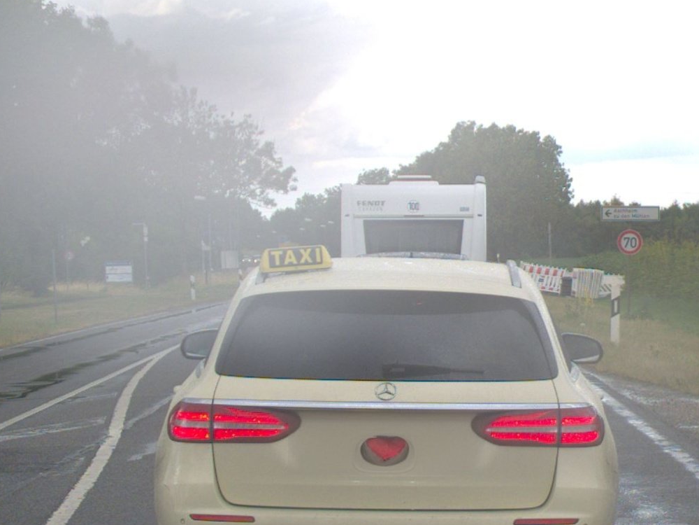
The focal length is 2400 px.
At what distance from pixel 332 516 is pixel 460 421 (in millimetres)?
578

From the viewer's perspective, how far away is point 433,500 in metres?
8.64

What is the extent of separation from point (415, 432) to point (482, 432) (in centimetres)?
24

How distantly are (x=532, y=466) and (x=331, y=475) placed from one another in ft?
2.40

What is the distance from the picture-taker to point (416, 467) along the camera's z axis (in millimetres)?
8691

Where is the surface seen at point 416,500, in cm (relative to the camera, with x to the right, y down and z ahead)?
(24, 85, 865)

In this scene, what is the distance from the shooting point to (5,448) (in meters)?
18.7

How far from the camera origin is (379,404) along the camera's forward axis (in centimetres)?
864

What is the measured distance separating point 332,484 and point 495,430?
0.62m

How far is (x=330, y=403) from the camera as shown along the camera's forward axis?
869 cm

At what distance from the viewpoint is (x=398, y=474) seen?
28.5 ft

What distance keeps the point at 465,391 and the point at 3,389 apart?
758 inches

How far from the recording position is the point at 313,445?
8.65 metres

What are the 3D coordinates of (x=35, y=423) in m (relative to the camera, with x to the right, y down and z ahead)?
(-2.75, 1.40, 21.04)

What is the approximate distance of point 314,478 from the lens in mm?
8647

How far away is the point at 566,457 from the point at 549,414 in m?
0.17

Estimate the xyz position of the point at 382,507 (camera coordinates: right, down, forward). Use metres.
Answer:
(0.12, 0.88, 8.65)

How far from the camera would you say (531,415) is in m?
8.67
